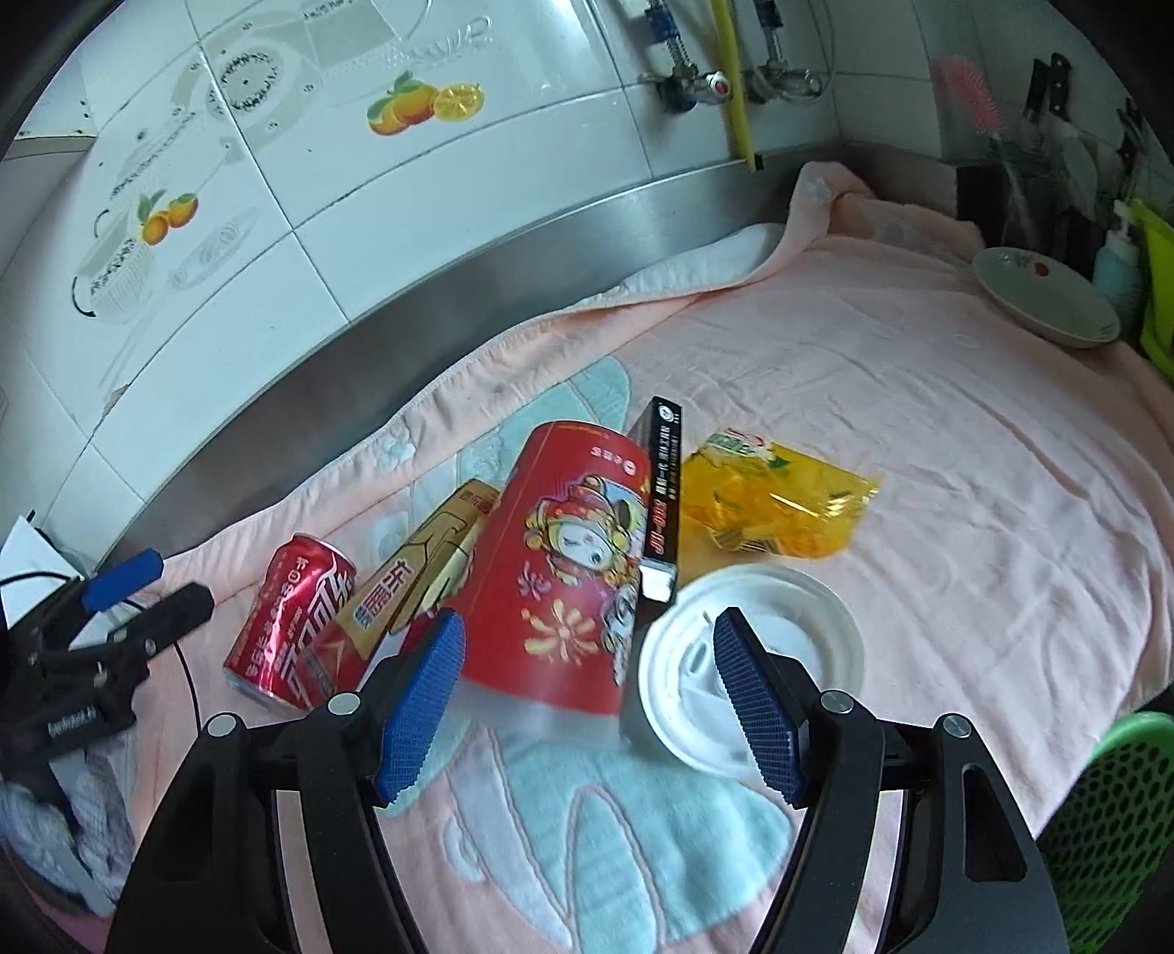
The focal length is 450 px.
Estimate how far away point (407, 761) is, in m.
0.071
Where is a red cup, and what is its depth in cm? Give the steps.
Location: (566, 573)
Endpoints: (467, 571), (638, 589)
Apparent size = √((638 - 467)² + (589 - 571)²) = 172 px
Real size ≈ 6.1 cm
Depth = focal length × real size / apparent size = 450 × 6.1 / 172 = 16.0 cm
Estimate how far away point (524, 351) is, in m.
0.378
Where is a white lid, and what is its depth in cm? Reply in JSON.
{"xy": [807, 634], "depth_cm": 18.0}
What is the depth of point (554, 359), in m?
0.366
